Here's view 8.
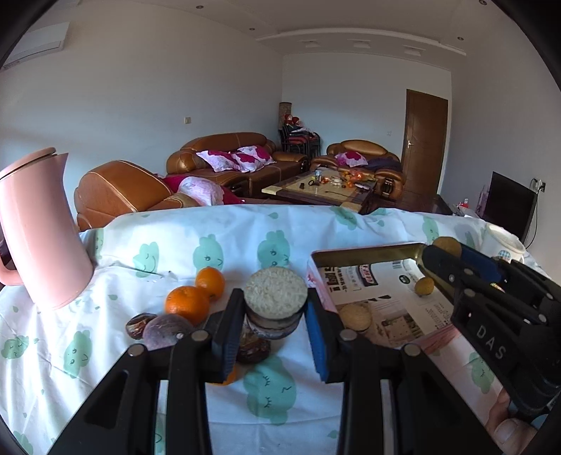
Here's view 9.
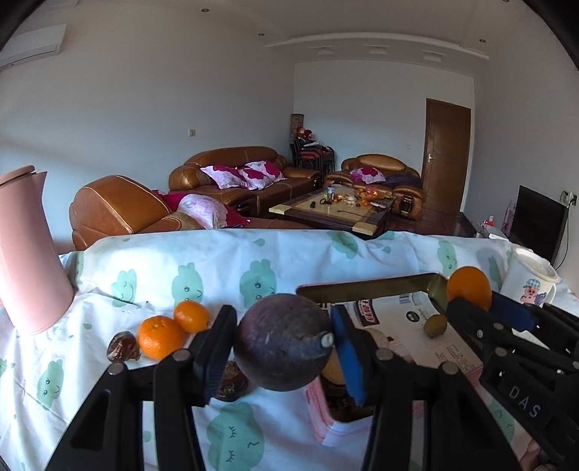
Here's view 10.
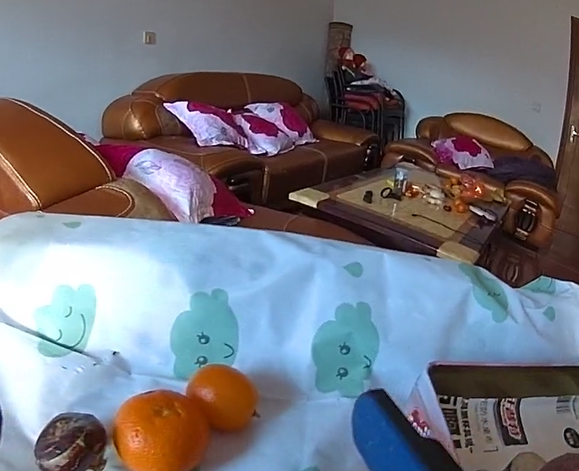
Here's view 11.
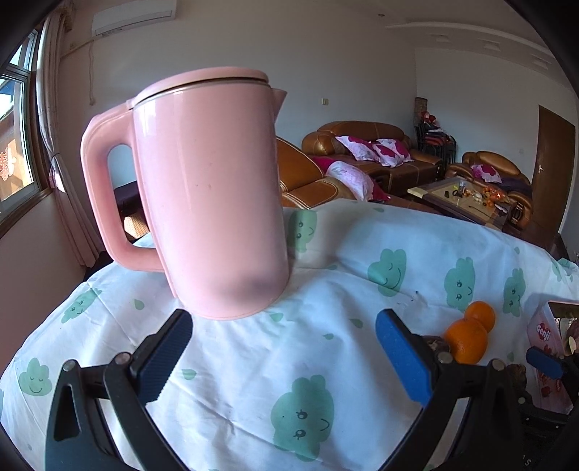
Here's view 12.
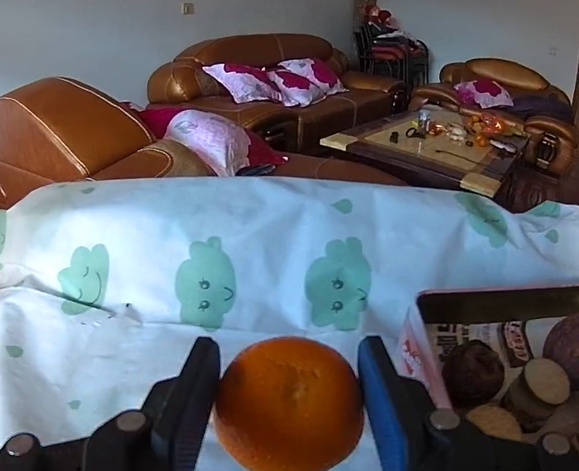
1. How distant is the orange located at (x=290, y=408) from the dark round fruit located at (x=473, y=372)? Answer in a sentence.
Going straight from the dark round fruit located at (x=473, y=372) to the orange located at (x=290, y=408) covers 5.4 inches.
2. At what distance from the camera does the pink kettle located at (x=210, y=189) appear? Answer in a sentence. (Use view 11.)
From the lens, the pink kettle located at (x=210, y=189) is about 5.7 inches away.
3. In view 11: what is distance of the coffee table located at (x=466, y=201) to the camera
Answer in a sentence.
The coffee table located at (x=466, y=201) appears at a camera distance of 49.1 inches.
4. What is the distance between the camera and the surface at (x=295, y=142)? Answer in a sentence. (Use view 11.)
Seen from the camera, the surface at (x=295, y=142) lies at a depth of 92.3 inches.
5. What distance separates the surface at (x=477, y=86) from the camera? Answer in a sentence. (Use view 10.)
Along the camera's viewing axis, the surface at (x=477, y=86) is 149.4 inches out.
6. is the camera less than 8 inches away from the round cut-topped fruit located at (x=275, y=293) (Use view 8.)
Yes
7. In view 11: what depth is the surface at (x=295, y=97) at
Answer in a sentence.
The surface at (x=295, y=97) lies at roughly 81.7 inches from the camera.
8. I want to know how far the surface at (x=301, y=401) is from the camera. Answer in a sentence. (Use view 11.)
The distance from the camera to the surface at (x=301, y=401) is 5.1 inches.
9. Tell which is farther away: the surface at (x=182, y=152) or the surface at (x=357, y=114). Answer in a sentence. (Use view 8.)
Checking the surface at (x=182, y=152) against the surface at (x=357, y=114), the farther from the camera turns out to be the surface at (x=357, y=114).
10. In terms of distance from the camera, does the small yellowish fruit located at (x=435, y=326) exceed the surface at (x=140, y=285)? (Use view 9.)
No
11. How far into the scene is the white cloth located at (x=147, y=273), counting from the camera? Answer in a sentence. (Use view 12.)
As far as I can tell, the white cloth located at (x=147, y=273) is 10.4 inches from the camera.
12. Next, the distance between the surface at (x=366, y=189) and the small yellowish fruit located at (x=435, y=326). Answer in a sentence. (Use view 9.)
Between the surface at (x=366, y=189) and the small yellowish fruit located at (x=435, y=326), the distance is 91.5 inches.
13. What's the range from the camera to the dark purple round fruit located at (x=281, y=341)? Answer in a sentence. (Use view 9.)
The camera is separated from the dark purple round fruit located at (x=281, y=341) by 3.5 inches.
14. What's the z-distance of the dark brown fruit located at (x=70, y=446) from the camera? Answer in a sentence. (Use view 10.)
Along the camera's viewing axis, the dark brown fruit located at (x=70, y=446) is 5.9 inches out.
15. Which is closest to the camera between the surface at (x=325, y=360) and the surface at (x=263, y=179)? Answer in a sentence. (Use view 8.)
The nearer to the camera, of the surface at (x=325, y=360) and the surface at (x=263, y=179), is the surface at (x=325, y=360).
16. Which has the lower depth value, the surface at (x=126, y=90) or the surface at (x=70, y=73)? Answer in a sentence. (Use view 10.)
Comparing the surface at (x=126, y=90) and the surface at (x=70, y=73), the smaller distance from the camera belongs to the surface at (x=70, y=73).
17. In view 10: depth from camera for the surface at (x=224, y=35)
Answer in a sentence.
From where the picture was taken, the surface at (x=224, y=35) is about 121.1 inches away.
